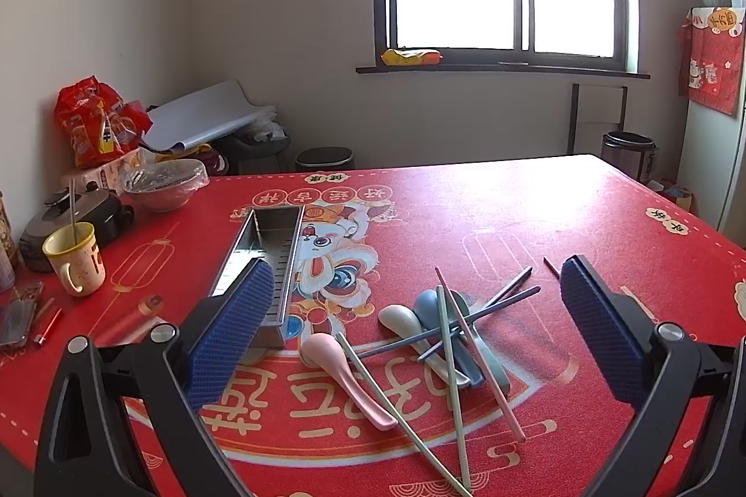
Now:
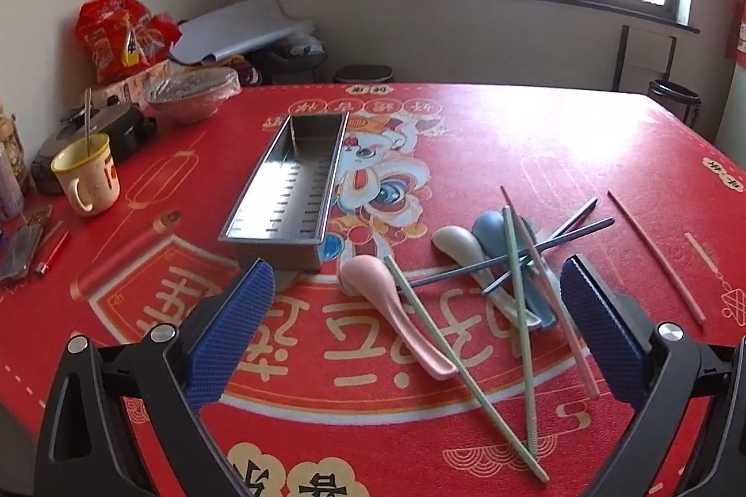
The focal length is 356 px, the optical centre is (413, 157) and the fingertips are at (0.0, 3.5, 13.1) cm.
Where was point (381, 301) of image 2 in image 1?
[334, 369]
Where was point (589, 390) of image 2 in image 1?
[516, 435]
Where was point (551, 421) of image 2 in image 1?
[484, 461]
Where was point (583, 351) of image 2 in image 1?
[510, 403]
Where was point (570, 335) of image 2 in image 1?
[497, 391]
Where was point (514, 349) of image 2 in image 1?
[448, 404]
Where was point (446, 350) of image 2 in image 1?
[389, 407]
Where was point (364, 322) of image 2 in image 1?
[321, 387]
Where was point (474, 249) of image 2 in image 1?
[413, 324]
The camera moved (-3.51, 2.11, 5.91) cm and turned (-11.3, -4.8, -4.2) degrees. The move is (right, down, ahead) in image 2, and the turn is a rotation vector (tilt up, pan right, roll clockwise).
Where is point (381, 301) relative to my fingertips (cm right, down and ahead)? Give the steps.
In image 1: (334, 369)
Lens distortion: too large to triangulate
Estimated depth ~ 25.9 cm
Right of the camera ~ -2.5 cm
Down from the camera ~ 11.1 cm
Offset = (right, down, depth) - fingertips = (-2.5, 11.1, 25.9) - (0.0, 3.5, 13.1) = (-2.5, 7.6, 12.8) cm
Between the fingers? no
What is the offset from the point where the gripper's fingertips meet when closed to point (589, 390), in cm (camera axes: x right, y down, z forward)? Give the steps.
In image 1: (516, 435)
Lens distortion: too large to triangulate
Estimated depth ~ 18.2 cm
Right of the camera ~ 12.0 cm
Down from the camera ~ 15.9 cm
Offset = (right, down, depth) - fingertips = (12.0, 15.9, 18.2) - (0.0, 3.5, 13.1) = (12.0, 12.4, 5.1) cm
Between the fingers? no
